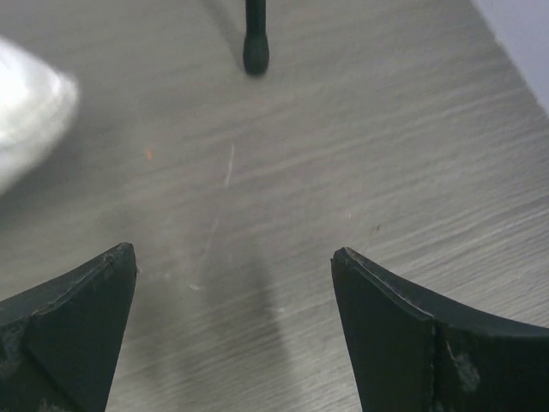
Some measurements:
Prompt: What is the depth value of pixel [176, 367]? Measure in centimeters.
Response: 19.9 cm from the camera.

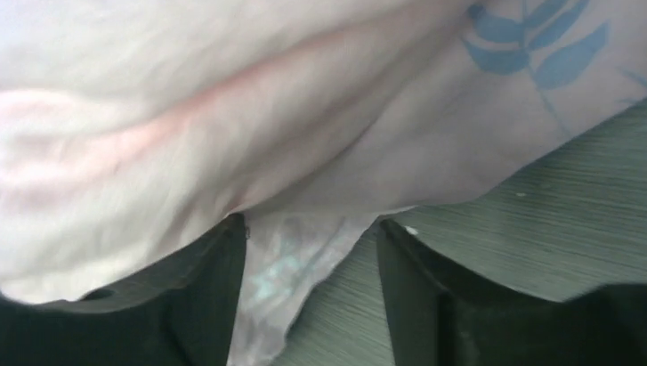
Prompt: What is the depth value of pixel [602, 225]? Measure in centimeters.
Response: 17.2 cm from the camera.

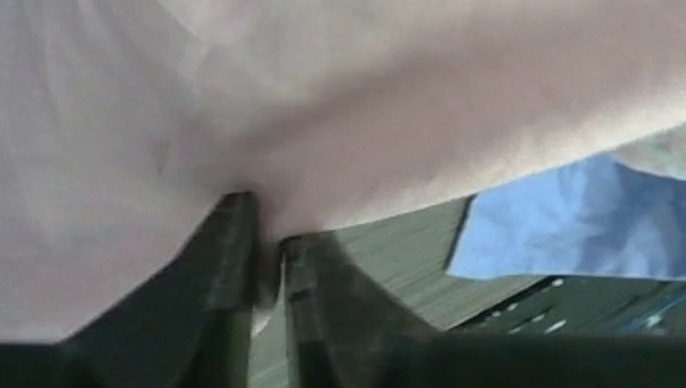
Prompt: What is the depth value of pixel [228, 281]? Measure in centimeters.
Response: 9.8 cm from the camera.

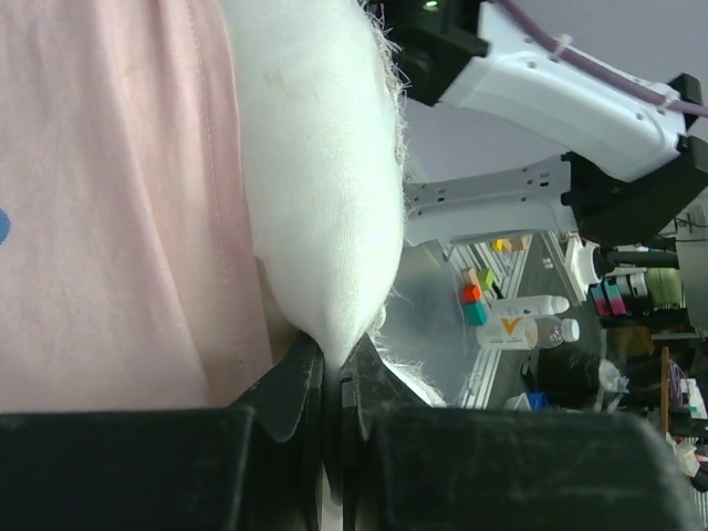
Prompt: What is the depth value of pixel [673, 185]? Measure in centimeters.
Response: 36.6 cm from the camera.

